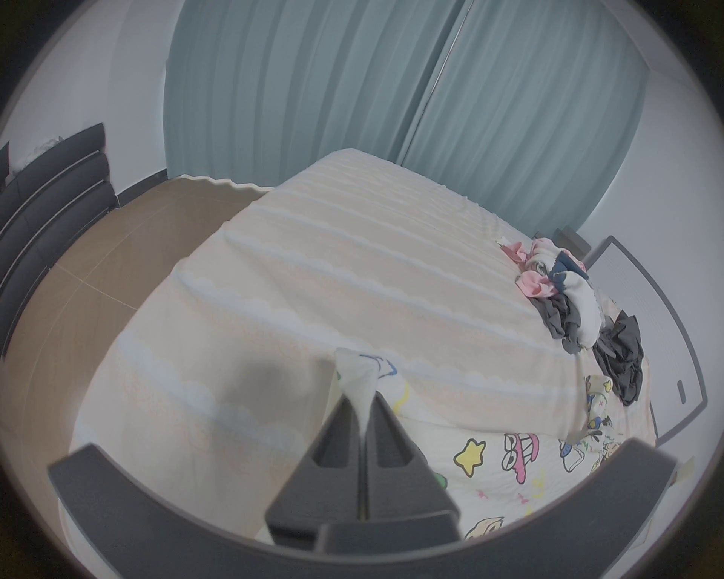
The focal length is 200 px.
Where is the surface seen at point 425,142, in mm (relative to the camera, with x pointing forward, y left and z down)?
(924, -359, -830)

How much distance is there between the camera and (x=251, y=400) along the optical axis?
0.10m

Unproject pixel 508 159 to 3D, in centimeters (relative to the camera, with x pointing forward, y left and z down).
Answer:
(90.5, -92.5, -81.5)

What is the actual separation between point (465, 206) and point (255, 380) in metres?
0.87

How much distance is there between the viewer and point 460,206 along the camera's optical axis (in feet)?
2.14

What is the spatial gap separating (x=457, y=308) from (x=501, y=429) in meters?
0.14

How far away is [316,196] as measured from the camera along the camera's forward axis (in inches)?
12.60

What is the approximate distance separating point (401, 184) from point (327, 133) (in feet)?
2.47

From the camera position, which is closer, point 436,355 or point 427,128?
point 436,355

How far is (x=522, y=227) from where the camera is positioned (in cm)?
124.6

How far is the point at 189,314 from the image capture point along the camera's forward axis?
0.12 metres

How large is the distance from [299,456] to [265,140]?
1469 mm

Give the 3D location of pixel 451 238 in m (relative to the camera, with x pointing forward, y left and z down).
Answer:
(0.378, -0.186, -0.103)

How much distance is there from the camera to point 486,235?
0.50 m

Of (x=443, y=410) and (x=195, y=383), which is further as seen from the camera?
(x=443, y=410)

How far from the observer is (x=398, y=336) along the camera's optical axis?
0.558ft

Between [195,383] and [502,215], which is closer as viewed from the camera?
[195,383]

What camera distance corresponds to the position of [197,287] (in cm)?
14.0

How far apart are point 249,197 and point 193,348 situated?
1309 millimetres

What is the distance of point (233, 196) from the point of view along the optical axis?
1.06 m

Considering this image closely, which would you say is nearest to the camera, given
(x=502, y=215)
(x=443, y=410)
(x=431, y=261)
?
(x=443, y=410)

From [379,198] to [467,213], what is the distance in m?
0.40

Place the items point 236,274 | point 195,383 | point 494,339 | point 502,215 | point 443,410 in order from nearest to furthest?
point 195,383 < point 443,410 < point 236,274 < point 494,339 < point 502,215
